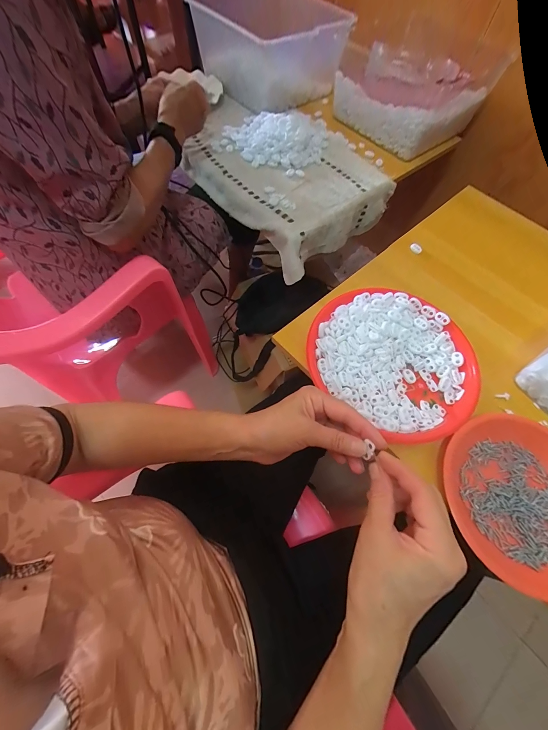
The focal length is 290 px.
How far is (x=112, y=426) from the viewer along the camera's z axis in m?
0.318

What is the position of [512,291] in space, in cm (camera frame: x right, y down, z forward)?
(43.0, -13.4, 53.1)

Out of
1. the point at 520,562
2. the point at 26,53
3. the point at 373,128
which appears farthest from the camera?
the point at 373,128

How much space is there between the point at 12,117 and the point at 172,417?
0.336 meters

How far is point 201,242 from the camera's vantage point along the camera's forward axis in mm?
629

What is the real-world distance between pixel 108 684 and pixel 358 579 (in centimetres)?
16.6

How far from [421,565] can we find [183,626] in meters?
0.194

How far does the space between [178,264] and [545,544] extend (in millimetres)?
706

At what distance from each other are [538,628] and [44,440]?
1077 mm

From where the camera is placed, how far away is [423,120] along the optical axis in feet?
1.904

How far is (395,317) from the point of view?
0.446m

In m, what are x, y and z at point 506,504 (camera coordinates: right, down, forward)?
(0.280, 0.169, 0.356)

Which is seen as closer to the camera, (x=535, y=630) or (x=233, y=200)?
(x=233, y=200)

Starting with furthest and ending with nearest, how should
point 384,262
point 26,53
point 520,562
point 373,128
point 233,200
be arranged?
point 373,128
point 233,200
point 384,262
point 520,562
point 26,53

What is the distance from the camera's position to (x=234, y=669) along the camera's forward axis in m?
0.248

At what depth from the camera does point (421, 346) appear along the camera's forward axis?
1.438ft

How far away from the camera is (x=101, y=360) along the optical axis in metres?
0.638

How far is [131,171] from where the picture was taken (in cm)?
49.4

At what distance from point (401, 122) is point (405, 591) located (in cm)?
77.5

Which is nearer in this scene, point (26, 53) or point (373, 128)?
point (26, 53)

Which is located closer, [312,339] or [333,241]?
[312,339]

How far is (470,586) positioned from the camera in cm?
41.9

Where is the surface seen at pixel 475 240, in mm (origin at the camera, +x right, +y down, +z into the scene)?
(372, -229, 543)
